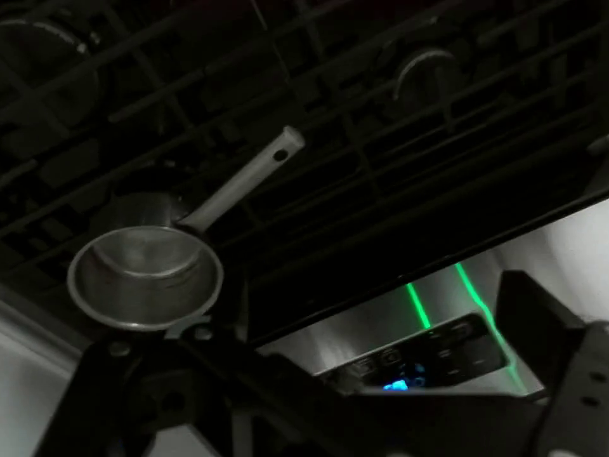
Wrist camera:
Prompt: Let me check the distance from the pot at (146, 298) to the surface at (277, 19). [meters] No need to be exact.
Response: 0.34 meters

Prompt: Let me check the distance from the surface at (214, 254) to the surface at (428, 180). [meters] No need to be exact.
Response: 0.29 meters

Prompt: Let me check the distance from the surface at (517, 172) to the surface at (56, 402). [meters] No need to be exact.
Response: 0.71 meters

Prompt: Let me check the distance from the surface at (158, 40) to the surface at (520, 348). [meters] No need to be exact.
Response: 0.39 meters

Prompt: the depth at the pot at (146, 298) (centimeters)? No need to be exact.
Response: 55 centimeters

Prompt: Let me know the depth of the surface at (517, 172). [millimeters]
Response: 612 millimeters

